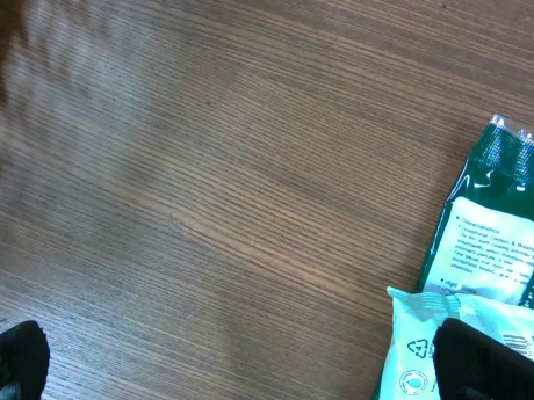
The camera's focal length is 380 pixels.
(1) How much does the wrist need to advance for the fingertips to be even with the green packet at pixel (517, 230)? Use a full sentence.
Solution: The forward distance from the fingertips along the tool axis to the green packet at pixel (517, 230) is 10.4 cm.
(2) In which direction and by how much should the end effector translate sideways to align with the package at pixel (519, 326)? Use a full sentence.
Solution: The TCP must translate sideways to align with the package at pixel (519, 326), by 13.7 cm to the right.
(3) How far does the TCP still need to travel forward to reach the level of the package at pixel (519, 326)? Use a full sentence.
Solution: The approach depth from the fingertips to the package at pixel (519, 326) is about 7.0 cm.
(4) If I wanted my jaws lined up with the green packet at pixel (517, 230), how far would I slide sideways? Use a full sentence.
Solution: To be in line with the green packet at pixel (517, 230), the fingertips should slide 14.7 cm to the right.
